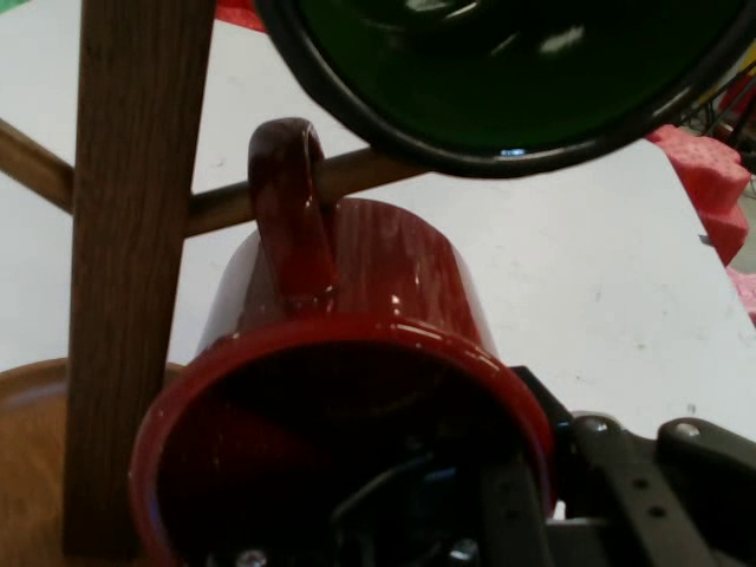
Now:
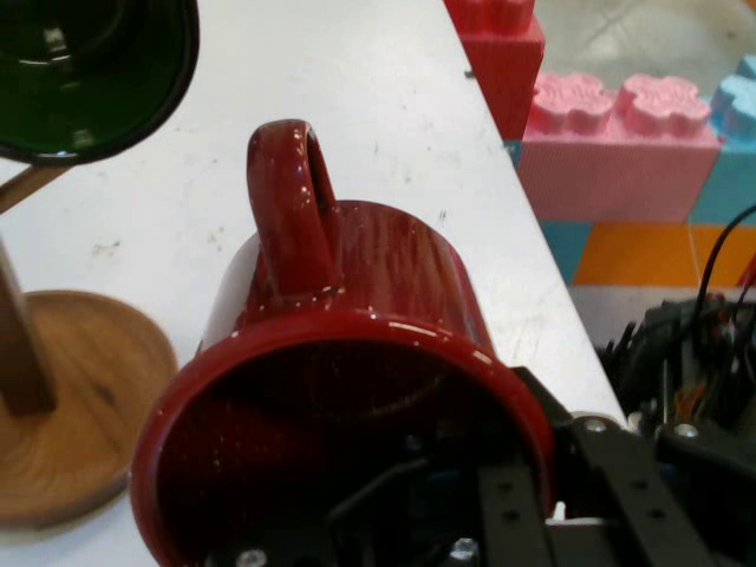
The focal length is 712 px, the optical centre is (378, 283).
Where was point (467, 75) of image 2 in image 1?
[703, 240]
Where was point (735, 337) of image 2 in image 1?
out of view
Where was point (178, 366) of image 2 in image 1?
hidden
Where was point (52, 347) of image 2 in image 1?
hidden
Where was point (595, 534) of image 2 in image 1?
on the gripper
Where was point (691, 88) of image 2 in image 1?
out of view
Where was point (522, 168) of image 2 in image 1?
hidden
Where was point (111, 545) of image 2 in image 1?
out of view
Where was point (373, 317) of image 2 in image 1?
moved
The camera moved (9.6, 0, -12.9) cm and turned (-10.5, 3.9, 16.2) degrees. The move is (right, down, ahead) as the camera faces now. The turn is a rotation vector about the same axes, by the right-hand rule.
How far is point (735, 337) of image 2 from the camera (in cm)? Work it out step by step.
Same point in image 1: out of view, so can't triangulate
Estimated depth ≈ 71.8 cm
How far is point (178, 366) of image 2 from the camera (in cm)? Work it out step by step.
Same point in image 1: hidden, so can't triangulate
Estimated depth ≈ 41.4 cm
